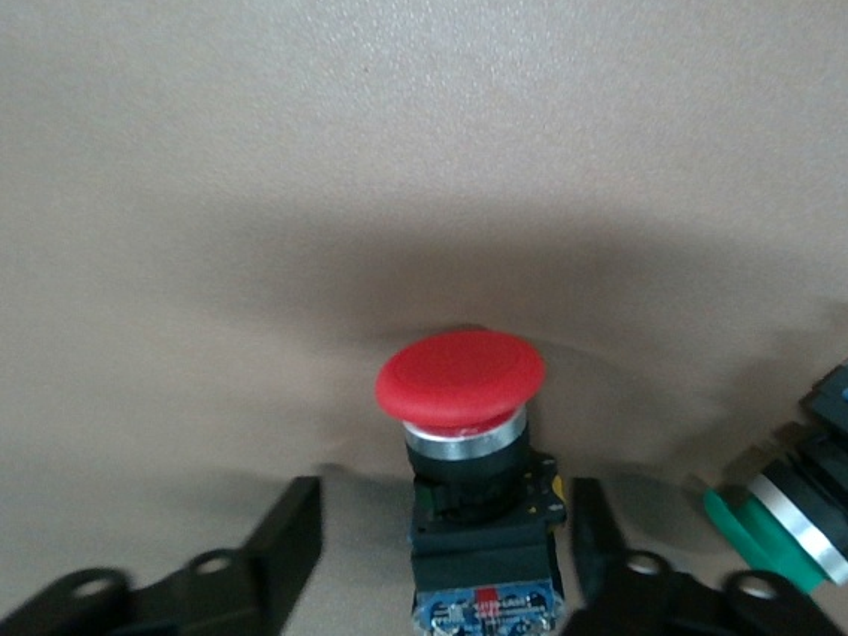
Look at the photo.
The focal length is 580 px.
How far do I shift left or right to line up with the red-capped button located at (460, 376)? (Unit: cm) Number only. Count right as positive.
0.5
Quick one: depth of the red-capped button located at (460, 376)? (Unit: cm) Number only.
13.1
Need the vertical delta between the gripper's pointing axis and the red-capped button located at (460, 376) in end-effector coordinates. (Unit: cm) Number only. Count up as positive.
4.4
